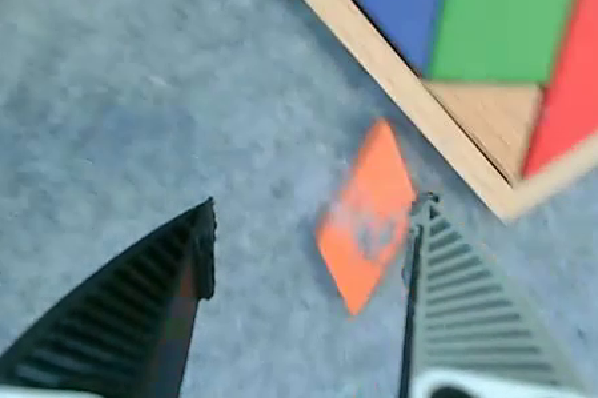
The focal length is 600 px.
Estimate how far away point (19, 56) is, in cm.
18.0
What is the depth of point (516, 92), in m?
0.175
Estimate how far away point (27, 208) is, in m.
0.202
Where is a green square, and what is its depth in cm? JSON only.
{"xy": [508, 7], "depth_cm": 16.3}
